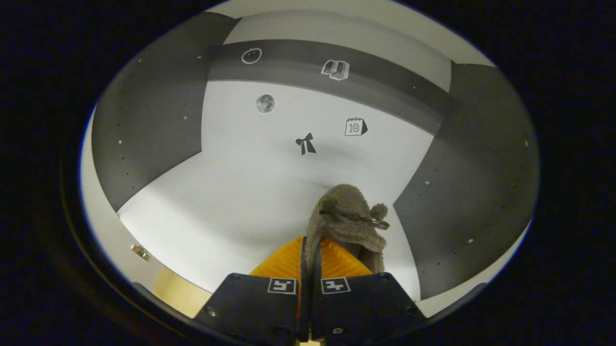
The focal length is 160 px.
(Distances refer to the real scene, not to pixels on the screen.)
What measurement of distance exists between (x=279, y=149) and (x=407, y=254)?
12.91 inches

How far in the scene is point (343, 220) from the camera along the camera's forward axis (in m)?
0.12

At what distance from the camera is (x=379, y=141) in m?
0.25

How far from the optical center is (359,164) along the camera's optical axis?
0.938 feet

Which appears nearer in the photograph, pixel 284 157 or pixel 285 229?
pixel 285 229

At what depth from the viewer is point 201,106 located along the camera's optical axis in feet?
0.81

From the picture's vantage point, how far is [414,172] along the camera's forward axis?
0.896 ft

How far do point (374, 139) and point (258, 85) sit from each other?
0.794ft

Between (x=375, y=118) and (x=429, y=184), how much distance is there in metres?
0.17

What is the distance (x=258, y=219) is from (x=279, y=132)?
17.9 cm

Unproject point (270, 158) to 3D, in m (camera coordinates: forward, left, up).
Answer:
(0.307, 0.078, 0.043)

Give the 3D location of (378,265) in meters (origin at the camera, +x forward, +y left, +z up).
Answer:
(0.109, -0.065, -0.092)

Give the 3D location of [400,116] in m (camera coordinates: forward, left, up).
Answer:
(0.221, -0.165, 0.123)

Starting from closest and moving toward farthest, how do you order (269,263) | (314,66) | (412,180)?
(269,263) → (314,66) → (412,180)

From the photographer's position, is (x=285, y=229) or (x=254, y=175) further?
(x=254, y=175)

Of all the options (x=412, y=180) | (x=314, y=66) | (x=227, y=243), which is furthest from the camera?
(x=412, y=180)

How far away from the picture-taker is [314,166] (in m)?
0.30

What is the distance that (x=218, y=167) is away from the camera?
0.963 feet

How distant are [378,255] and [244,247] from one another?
0.500ft

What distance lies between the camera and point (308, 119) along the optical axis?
25.4cm

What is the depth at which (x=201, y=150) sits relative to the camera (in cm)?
31.6

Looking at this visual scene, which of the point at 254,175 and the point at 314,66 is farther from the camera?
the point at 254,175

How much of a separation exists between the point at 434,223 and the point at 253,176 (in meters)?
0.34
